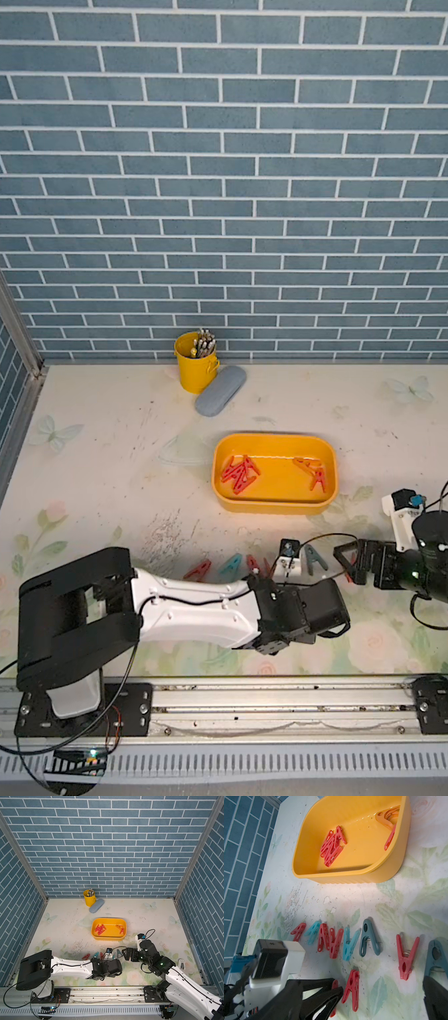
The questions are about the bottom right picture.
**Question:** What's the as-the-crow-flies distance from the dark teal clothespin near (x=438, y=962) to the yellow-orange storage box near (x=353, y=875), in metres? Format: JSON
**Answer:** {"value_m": 0.150}

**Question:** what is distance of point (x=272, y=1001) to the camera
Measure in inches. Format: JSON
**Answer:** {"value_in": 3.2}

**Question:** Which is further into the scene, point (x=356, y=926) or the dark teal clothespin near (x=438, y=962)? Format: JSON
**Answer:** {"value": "point (x=356, y=926)"}

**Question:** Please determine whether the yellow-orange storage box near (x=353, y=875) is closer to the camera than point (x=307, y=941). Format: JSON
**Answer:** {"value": true}

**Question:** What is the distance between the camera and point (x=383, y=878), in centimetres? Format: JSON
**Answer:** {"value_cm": 19.3}

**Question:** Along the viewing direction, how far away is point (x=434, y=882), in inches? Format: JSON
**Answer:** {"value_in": 6.2}

